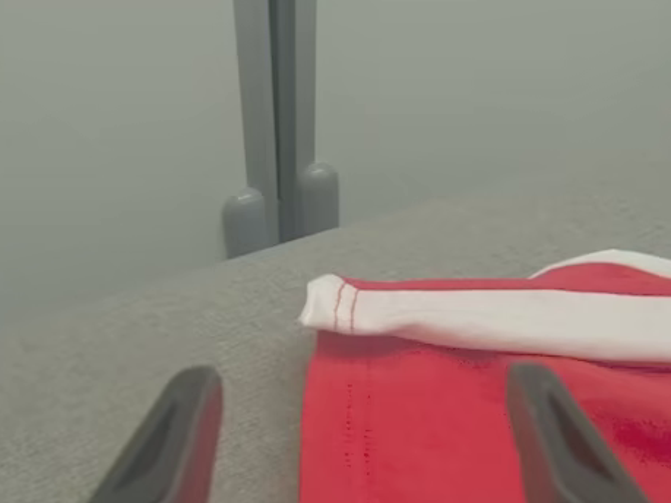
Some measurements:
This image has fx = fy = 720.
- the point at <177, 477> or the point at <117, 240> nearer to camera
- That would be the point at <177, 477>.
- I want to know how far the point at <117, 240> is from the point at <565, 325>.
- About 17.0 inches, straight-line.
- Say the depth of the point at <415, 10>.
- About 24.7 inches from the camera.
